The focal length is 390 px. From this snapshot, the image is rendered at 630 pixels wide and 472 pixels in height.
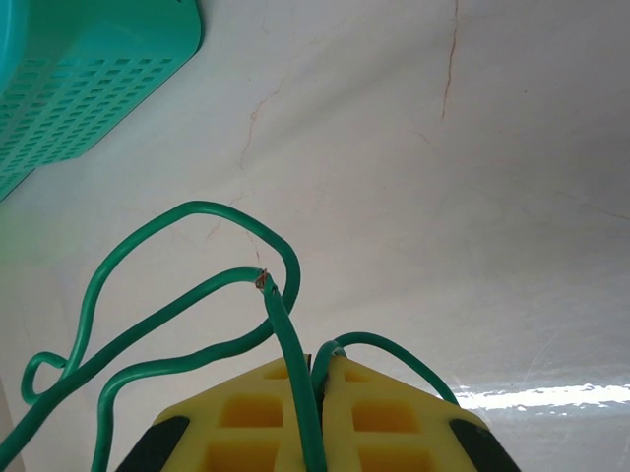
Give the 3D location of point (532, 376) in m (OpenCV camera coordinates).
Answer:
(0.081, 0.052, 0.141)

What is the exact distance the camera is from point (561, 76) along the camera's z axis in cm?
12.3

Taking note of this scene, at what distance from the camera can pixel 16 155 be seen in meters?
0.252

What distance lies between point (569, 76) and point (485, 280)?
2.92 inches

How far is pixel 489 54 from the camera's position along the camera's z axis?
13.5 cm

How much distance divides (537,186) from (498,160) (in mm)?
16

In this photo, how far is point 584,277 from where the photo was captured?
0.418ft

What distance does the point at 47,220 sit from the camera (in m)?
0.406

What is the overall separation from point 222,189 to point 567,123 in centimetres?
17.2

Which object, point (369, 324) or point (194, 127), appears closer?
point (369, 324)

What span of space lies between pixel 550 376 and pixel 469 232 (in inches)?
2.31

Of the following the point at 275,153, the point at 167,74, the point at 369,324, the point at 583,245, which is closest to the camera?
the point at 583,245

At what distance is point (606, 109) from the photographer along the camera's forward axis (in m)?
0.118

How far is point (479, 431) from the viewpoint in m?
0.060

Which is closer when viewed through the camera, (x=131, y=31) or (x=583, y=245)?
(x=583, y=245)

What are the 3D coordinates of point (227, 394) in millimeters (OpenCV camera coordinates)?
(-16, 29, 71)

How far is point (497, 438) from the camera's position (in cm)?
15.2

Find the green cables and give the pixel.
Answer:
[278,329]
